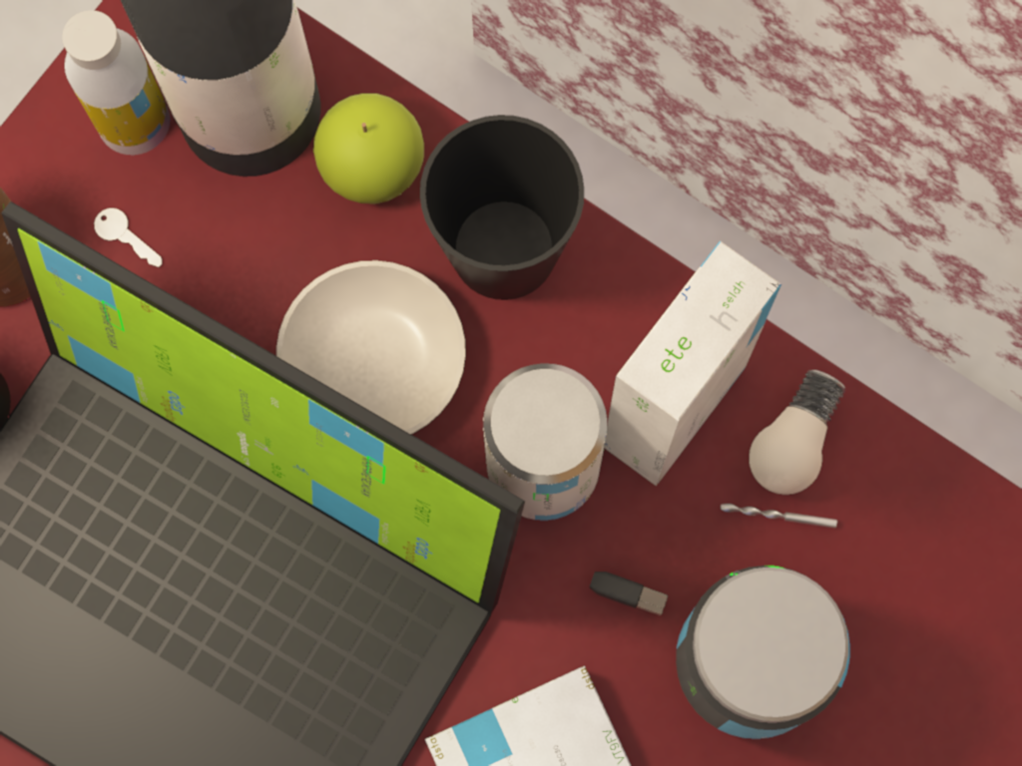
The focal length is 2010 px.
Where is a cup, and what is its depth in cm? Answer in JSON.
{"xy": [502, 202], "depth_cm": 122.3}
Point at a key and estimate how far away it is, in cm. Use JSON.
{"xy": [122, 233], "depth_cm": 122.0}
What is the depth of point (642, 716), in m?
1.153
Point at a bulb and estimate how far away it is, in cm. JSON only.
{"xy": [796, 437], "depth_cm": 115.1}
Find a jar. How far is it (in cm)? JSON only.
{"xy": [763, 652], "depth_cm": 106.5}
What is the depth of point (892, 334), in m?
2.074
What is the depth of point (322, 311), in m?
1.200
